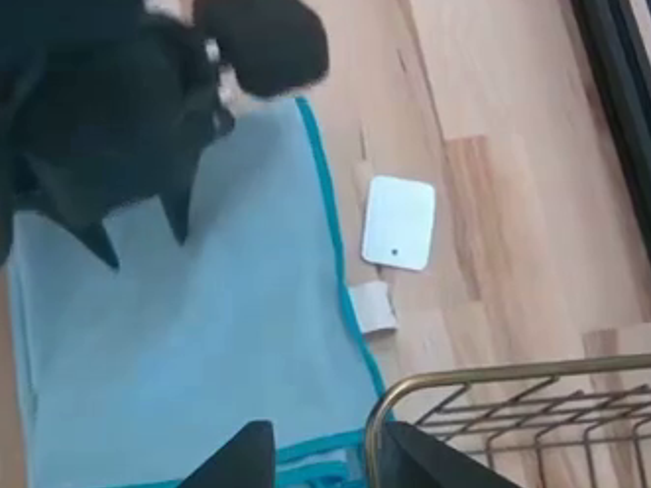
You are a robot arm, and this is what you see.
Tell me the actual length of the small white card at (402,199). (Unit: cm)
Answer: Around 4.8 centimetres, longest side.
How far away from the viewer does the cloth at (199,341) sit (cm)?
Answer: It's 32.0 centimetres away.
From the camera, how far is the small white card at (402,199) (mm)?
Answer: I'd estimate 340 millimetres.
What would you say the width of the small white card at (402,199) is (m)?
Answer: Around 0.034 metres, I'd say.
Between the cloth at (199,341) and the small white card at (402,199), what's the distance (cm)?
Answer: Approximately 13.1 centimetres.
